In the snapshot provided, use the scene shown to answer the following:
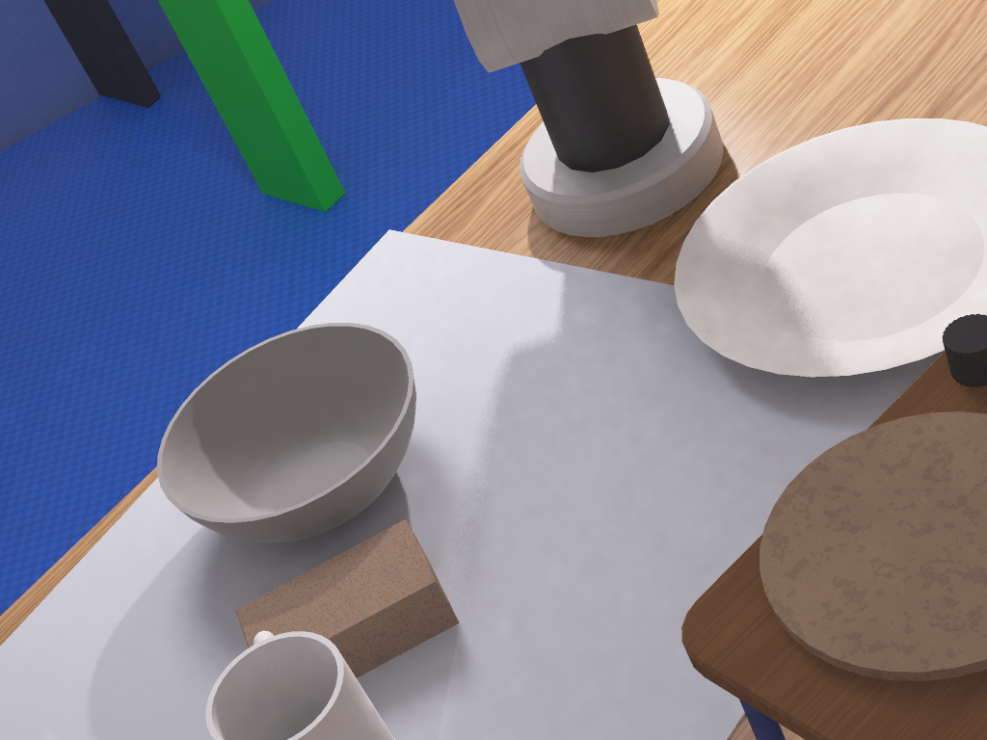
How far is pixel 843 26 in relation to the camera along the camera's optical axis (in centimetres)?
124.1

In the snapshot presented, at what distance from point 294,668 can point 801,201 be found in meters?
0.444

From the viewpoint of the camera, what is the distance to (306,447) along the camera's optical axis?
109.8 cm

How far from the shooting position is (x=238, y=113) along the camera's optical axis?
2836 mm

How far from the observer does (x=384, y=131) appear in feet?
9.850

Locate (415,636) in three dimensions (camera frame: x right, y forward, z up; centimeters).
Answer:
(-4.1, 94.6, -14.0)

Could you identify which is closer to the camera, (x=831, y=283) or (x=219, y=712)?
(x=219, y=712)

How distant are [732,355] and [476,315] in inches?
8.13

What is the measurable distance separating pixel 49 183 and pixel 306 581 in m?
2.462

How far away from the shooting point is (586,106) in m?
1.120

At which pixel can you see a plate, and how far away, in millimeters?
[843, 251], 1059 millimeters

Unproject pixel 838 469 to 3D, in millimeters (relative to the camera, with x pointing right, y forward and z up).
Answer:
(103, 541, -30)

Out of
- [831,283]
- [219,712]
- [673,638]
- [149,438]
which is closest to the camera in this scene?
[219,712]

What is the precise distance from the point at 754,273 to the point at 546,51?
185 millimetres

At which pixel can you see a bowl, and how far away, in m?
(292, 434), 1.104 m

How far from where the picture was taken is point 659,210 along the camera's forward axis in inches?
44.92

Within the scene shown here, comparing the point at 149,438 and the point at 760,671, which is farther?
the point at 149,438

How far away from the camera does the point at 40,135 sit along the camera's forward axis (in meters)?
3.438

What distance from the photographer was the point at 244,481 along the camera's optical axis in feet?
3.559
